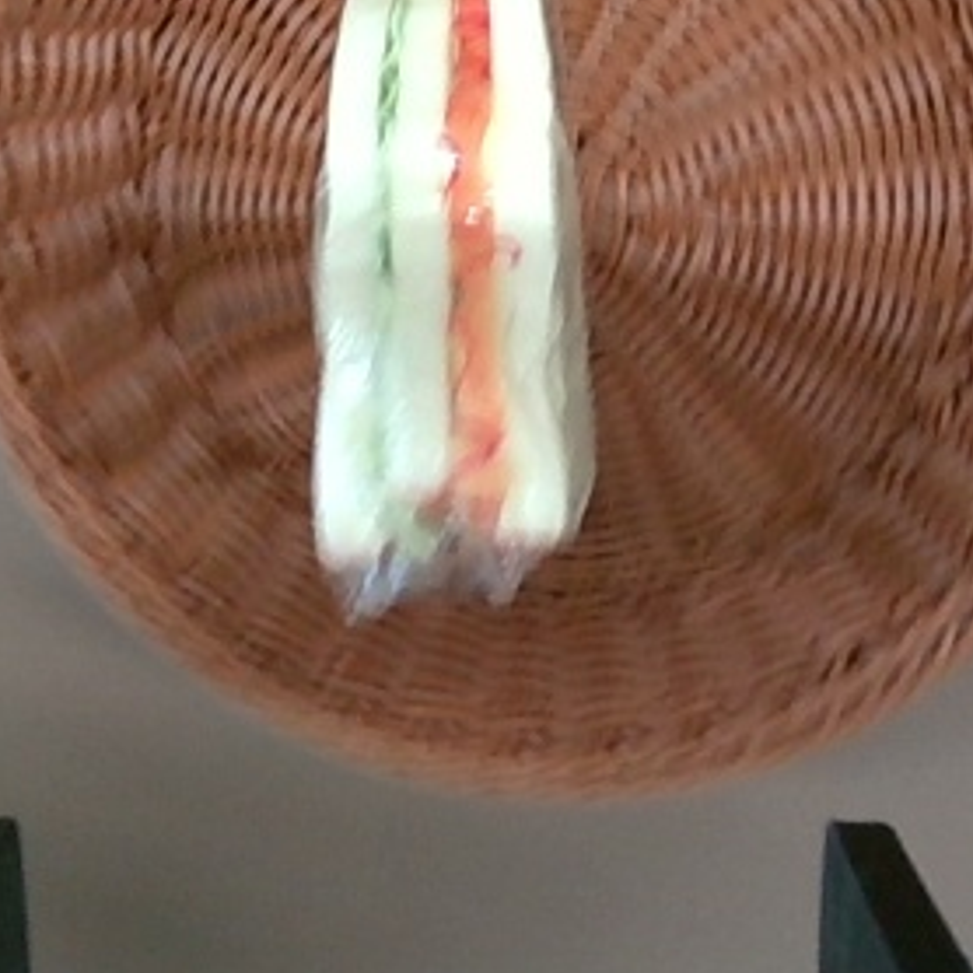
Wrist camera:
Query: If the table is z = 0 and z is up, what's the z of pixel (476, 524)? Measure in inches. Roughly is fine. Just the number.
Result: 5
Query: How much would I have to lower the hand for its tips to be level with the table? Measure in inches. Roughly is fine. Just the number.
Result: 9
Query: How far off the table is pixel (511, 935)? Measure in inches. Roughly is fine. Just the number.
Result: 0
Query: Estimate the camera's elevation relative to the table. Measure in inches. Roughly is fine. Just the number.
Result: 14
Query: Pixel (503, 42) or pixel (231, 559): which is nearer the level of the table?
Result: pixel (231, 559)
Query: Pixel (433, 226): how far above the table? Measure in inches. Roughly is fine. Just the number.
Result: 3
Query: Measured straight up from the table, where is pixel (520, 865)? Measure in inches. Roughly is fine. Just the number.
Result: 0
